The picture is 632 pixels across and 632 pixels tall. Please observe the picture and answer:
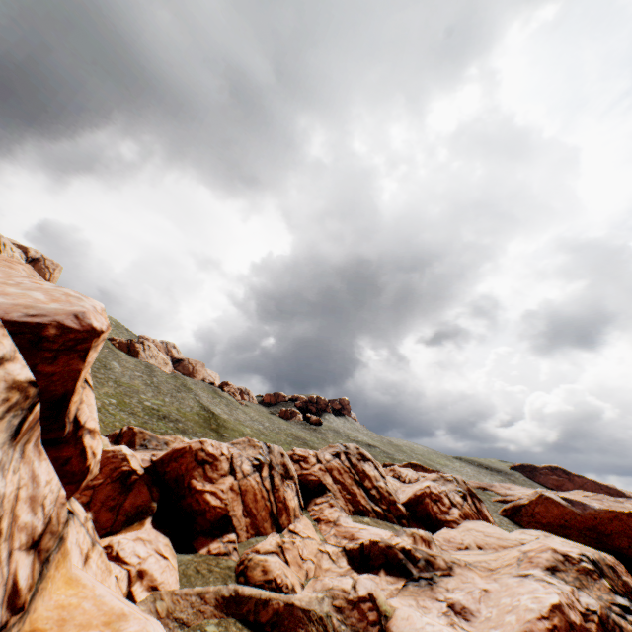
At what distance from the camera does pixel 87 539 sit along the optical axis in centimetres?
1445

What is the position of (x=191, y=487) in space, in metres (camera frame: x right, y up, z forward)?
(-10.08, -13.83, 25.50)

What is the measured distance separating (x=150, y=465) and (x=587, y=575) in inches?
1290

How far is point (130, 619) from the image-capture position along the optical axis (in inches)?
328

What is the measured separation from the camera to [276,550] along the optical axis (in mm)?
23125

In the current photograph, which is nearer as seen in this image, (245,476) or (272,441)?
(245,476)

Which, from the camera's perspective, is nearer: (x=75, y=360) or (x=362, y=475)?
(x=75, y=360)

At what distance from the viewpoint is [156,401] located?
5719 cm

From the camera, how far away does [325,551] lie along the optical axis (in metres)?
25.7

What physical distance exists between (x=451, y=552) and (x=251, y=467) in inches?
872

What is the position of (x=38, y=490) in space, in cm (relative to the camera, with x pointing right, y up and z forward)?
(-743, -466, 845)

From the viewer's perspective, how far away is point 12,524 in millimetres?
7309

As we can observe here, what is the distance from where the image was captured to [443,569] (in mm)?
24547

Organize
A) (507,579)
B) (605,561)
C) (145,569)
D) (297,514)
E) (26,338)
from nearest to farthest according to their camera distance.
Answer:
(26,338) < (145,569) < (507,579) < (605,561) < (297,514)

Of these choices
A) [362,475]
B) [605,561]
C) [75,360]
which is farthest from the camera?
[362,475]

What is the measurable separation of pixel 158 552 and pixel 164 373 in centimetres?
6353

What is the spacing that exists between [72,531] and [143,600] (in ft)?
21.0

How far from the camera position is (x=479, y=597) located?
20688 millimetres

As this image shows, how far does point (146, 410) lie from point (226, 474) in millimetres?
30822

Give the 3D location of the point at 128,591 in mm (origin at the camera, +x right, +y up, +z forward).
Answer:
(-10123, -14877, 17094)

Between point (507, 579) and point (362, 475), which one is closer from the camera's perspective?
point (507, 579)

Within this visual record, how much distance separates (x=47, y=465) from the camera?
9.05 metres

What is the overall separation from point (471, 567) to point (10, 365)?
3187 cm
